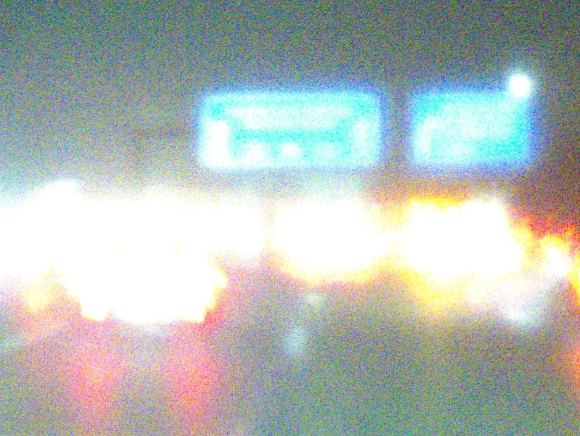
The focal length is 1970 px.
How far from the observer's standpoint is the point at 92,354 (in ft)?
79.3

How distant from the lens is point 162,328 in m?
24.2

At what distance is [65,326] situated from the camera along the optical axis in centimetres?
2405

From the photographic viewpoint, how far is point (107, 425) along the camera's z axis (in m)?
14.8

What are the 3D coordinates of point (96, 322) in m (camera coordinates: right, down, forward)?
(-2.37, 1.27, 24.22)

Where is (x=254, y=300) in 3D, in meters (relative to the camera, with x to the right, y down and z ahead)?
(-0.44, 1.01, 24.38)

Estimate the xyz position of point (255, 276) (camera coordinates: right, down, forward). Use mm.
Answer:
(-422, 707, 24209)

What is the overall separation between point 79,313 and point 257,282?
7.30 feet

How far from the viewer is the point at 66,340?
942 inches

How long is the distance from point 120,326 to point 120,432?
9.66 metres

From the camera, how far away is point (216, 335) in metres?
24.4

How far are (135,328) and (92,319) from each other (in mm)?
545

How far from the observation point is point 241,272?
2436 centimetres

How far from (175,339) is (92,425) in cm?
938

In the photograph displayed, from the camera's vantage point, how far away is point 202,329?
954 inches

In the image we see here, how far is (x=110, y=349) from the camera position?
79.5 feet

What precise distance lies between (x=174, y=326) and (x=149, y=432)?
9.95 metres
